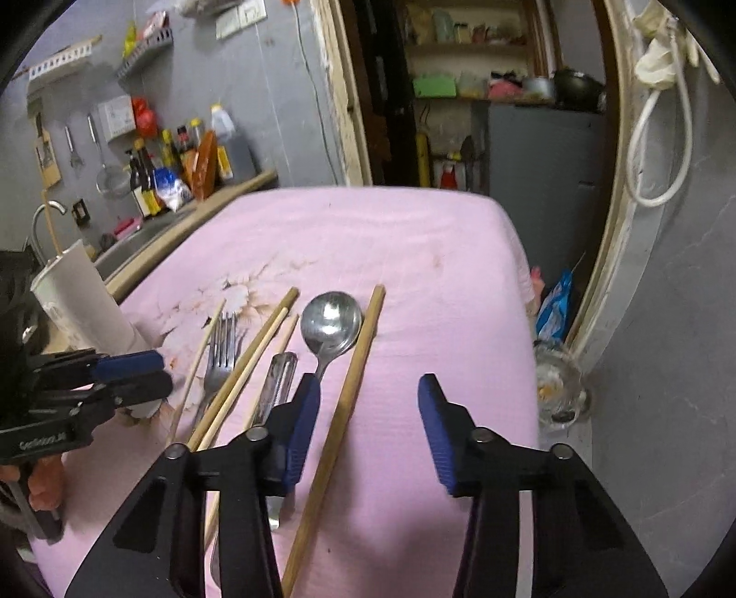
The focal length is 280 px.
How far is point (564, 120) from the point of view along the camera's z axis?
612 millimetres

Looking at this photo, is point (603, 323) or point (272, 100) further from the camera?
point (603, 323)

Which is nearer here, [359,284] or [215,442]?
[215,442]

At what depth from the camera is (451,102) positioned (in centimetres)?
139.8

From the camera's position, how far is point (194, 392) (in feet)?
0.571

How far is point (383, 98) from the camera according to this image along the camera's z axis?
1.100m

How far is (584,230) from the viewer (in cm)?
83.5

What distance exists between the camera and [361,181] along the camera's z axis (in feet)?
2.253

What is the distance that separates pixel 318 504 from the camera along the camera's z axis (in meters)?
0.106

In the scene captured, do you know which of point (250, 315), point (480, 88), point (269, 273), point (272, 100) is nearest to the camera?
point (250, 315)

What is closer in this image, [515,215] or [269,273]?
[269,273]

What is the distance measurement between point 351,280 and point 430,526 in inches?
7.58

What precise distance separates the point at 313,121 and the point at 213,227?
0.396 metres

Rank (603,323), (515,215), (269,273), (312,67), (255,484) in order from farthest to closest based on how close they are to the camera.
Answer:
(515,215) > (603,323) > (312,67) > (269,273) > (255,484)

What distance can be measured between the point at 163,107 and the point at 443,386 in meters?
1.169

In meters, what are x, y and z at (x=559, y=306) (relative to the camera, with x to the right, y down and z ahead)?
(0.704, -0.004, 0.855)

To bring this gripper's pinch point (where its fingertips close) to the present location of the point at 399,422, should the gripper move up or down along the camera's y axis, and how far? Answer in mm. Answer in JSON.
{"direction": "down", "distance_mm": 22}

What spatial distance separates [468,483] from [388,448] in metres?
0.072

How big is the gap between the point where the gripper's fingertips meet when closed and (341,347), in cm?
5.3

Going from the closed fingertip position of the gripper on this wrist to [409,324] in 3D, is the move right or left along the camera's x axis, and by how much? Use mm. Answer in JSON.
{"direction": "right", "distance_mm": 28}

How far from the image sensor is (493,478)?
58mm

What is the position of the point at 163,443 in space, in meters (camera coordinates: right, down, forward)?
(-0.140, 0.094, 0.142)

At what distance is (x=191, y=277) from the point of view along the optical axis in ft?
1.006

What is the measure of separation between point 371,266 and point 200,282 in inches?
7.99

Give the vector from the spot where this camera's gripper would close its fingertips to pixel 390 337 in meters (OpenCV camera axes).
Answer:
(0.015, -0.017, 0.051)

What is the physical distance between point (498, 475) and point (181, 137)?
103.5 centimetres

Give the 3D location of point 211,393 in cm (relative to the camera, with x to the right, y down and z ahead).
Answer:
(-10.9, 6.1, 17.2)
